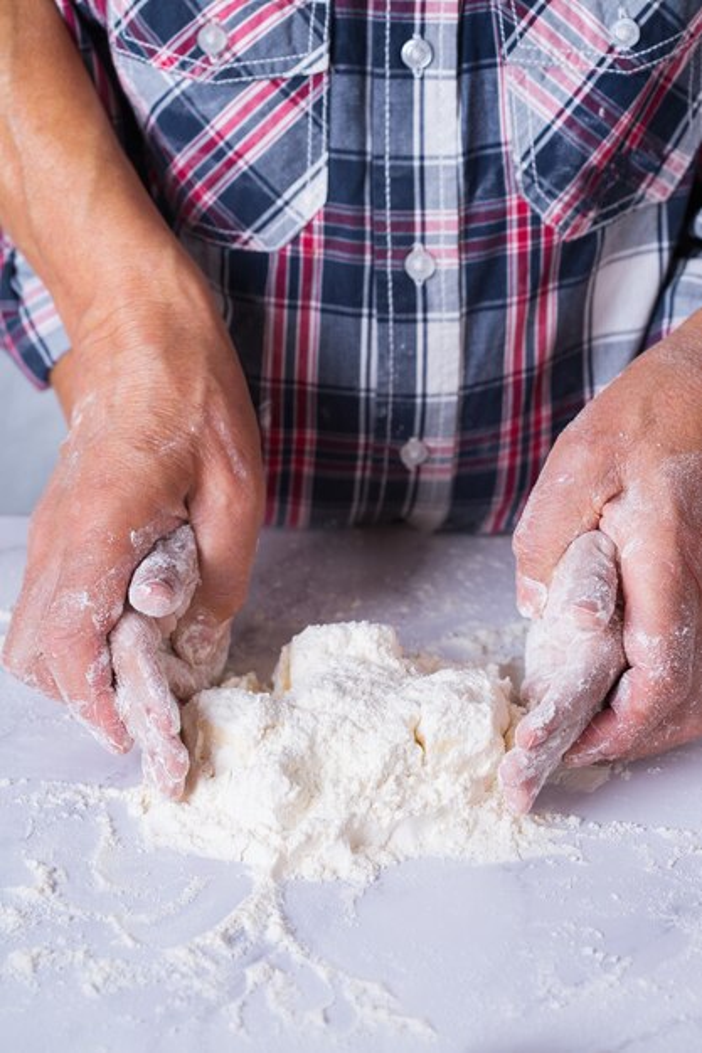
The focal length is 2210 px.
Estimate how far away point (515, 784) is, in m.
0.821
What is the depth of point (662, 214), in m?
1.010
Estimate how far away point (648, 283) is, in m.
1.020
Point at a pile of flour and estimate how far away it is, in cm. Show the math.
Location: (347, 764)
Opposite edges: (145, 798), (502, 751)
Apparent span = √((502 − 145)² + (798 − 751)²) = 360 px
Physical span ≈ 13.5 cm
Distance = focal length × physical span ÷ apparent span = 2210 × 13.5 ÷ 360 = 82.9 cm
